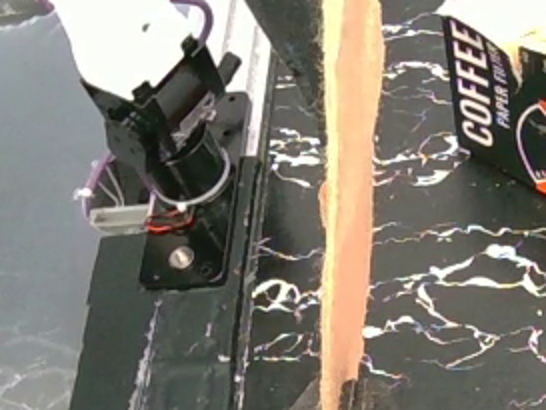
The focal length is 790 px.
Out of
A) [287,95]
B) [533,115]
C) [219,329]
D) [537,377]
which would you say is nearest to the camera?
[537,377]

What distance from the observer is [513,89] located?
20.67 inches

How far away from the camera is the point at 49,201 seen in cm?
71.8

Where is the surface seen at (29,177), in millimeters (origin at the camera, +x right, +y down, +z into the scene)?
(-215, -23, 744)

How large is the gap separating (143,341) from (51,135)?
262 mm

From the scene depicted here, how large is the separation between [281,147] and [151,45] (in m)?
0.178

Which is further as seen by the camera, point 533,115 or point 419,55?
point 419,55

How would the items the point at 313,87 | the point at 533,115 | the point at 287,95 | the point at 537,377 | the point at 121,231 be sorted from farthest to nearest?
the point at 287,95 → the point at 121,231 → the point at 533,115 → the point at 537,377 → the point at 313,87

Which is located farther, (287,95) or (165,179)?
(287,95)

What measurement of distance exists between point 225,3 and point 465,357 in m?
0.462

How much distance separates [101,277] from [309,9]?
0.508m

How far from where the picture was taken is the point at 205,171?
0.617 m

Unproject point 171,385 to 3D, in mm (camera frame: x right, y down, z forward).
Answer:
(-73, 129, 567)

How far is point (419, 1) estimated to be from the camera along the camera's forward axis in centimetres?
74.2

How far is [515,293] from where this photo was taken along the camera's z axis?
531 mm

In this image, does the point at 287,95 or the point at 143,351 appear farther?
the point at 287,95

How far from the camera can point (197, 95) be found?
1.868ft

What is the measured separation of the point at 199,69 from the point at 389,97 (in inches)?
7.30

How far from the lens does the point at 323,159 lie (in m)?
0.665

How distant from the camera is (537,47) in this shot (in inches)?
19.13

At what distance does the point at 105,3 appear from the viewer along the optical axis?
1.637 ft

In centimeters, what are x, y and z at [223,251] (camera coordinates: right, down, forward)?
(-3.8, 3.6, 61.9)

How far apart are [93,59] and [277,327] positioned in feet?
0.707
